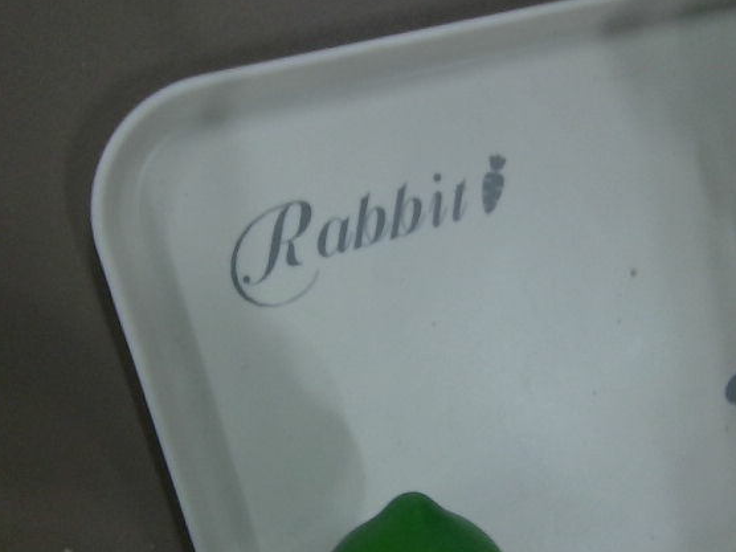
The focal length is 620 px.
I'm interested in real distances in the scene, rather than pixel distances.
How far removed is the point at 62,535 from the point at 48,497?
13mm

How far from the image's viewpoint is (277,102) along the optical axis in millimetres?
169

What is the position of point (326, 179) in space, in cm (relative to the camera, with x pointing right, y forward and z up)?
(-1.2, 17.7, 2.8)

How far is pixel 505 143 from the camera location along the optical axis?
0.618ft

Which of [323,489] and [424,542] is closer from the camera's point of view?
[424,542]

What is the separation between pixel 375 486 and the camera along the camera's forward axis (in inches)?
7.69

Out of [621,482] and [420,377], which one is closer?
[420,377]

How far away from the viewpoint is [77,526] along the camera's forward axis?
17.4cm

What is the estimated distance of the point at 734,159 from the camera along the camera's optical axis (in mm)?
210

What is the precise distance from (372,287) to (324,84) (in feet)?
0.195

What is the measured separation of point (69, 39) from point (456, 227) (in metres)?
0.116

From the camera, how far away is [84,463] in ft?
0.563

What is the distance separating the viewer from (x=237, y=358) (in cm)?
17.8

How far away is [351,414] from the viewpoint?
0.189 m

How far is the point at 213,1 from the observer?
164 mm

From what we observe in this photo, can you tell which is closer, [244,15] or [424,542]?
[424,542]

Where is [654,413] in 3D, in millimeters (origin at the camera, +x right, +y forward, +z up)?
(102, 219, -49)

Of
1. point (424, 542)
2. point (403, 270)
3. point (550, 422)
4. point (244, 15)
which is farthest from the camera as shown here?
point (550, 422)

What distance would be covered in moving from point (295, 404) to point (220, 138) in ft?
0.262

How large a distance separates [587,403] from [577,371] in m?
0.013

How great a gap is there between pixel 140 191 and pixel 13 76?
0.041 m

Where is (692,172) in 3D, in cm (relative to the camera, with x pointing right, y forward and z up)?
(10.9, 20.7, 3.5)

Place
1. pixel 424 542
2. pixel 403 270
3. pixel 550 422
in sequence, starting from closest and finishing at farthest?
pixel 424 542 < pixel 403 270 < pixel 550 422
